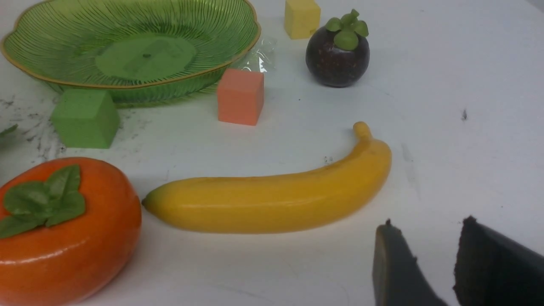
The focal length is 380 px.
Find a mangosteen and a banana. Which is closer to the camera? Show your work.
Mangosteen: pixel (337, 55), depth ≈ 37.3 cm
Banana: pixel (272, 200), depth ≈ 25.4 cm
Comparison: 25.4 < 37.3
Closer to the camera: banana
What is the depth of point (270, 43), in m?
0.47
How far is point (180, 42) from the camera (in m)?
0.46
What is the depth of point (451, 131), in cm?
36.0
